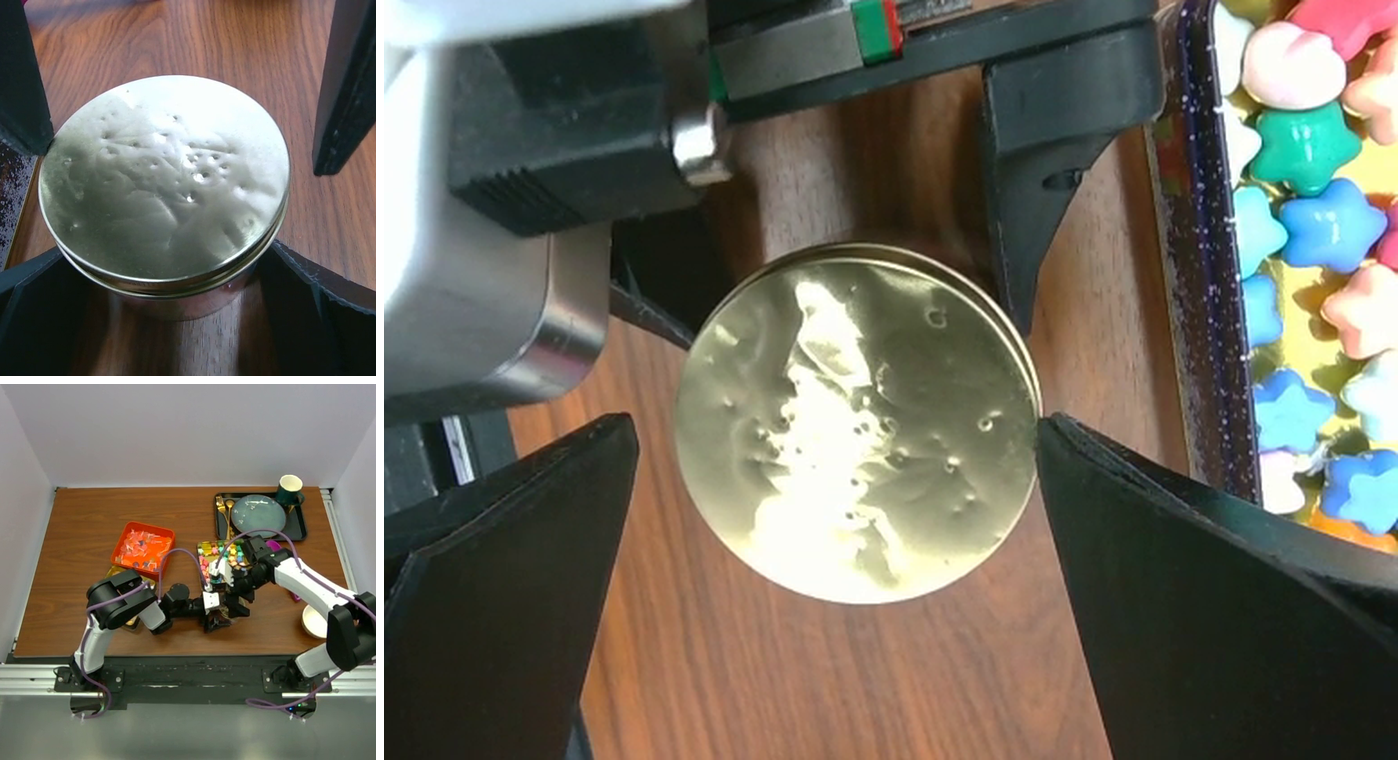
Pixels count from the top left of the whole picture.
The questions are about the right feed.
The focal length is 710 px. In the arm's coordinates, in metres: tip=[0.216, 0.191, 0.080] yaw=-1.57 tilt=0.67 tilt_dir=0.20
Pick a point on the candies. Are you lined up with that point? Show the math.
Candies: pixel (1311, 242)
Where the gripper would land if it went straight down: (835, 419)
Offset right in the picture ≈ 0.114 m
Offset up in the picture ≈ 0.037 m
Picture right, in the arm's axes = (cos(yaw), sin(yaw)) = (cos(-1.57), sin(-1.57)) = (0.001, -1.000)
Picture up, in the arm's axes = (-sin(yaw), cos(yaw)) = (1.000, 0.001)
Move = offset right * picture right + offset up * picture up = 0.114 * (0.001, -1.000) + 0.037 * (1.000, 0.001) = (0.037, -0.114) m
New position = tip + move = (0.216, 0.191) + (0.037, -0.114) = (0.253, 0.077) m
Distance to move = sqrt(0.037^2 + (-0.114)^2) = 0.120 m
Lined up (within 0.02 m)? 0.120 >= 0.02, so no
